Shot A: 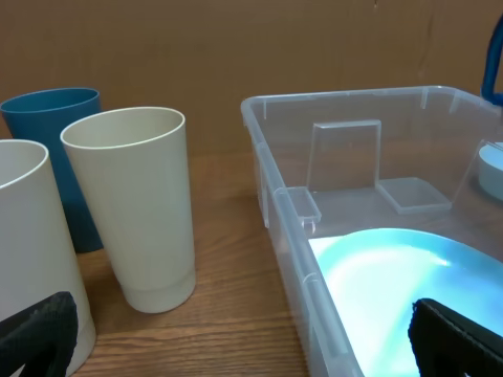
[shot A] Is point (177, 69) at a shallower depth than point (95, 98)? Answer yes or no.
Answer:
no
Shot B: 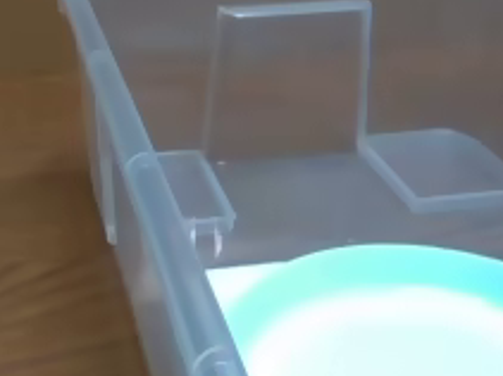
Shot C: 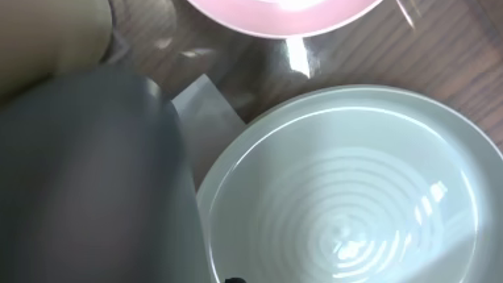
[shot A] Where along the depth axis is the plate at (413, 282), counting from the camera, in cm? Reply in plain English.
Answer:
That's 30.6 centimetres.
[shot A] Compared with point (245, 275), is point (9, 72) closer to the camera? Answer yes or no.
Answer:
no
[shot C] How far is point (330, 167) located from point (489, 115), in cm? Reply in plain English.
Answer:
They're about 10.2 centimetres apart.
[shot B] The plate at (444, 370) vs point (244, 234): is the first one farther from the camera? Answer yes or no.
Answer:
no
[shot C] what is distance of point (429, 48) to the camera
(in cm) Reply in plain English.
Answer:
25.7 centimetres.
